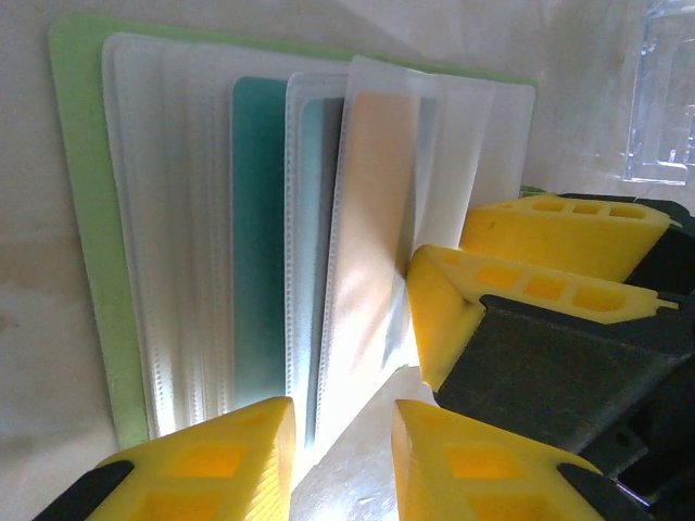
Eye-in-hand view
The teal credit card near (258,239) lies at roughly 9.7 cm from the camera.
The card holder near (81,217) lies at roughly 7.7 cm from the camera.
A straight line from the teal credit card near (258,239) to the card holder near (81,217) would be 3.5 cm long.
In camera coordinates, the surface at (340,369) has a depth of 12.1 cm.
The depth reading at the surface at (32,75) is 6.6 cm.
